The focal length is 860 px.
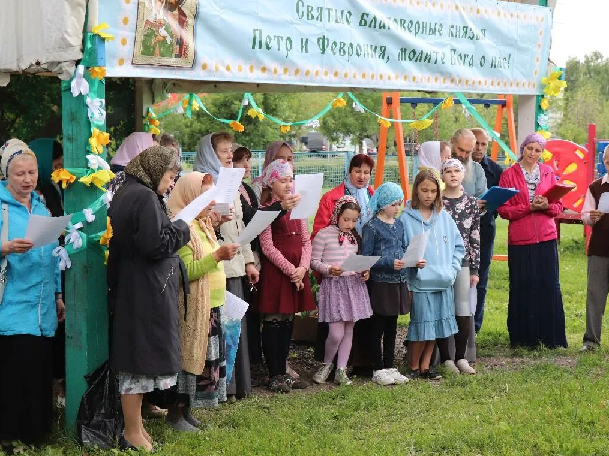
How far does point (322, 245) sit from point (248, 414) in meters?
1.50

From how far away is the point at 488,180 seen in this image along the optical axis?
809 centimetres

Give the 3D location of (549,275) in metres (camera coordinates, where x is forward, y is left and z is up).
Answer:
(7.69, -2.22, -0.43)

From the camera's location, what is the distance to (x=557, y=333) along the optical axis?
7.84 metres

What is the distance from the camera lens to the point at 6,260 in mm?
4872

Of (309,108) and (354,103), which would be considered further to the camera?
(309,108)

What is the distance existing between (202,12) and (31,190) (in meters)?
1.53

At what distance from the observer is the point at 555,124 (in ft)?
202

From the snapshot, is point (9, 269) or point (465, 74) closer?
point (9, 269)

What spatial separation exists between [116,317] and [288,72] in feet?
7.05

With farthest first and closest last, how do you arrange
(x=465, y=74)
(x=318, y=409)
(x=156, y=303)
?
(x=465, y=74) → (x=318, y=409) → (x=156, y=303)

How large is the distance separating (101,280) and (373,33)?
2.78m

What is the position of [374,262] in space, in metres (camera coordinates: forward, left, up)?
(6.32, -0.52, -0.26)

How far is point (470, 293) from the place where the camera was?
7.18 meters

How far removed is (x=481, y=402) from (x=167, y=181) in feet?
9.27

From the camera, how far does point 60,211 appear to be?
5.72 m

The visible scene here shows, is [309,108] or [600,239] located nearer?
[600,239]

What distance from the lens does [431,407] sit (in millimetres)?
5962

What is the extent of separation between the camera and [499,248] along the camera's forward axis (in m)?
17.1

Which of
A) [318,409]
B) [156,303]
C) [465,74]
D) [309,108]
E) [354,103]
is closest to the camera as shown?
[156,303]

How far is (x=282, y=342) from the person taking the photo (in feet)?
21.5

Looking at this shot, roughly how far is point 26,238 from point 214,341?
1362mm

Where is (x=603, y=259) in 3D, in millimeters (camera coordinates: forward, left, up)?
(7594, -2668, -284)
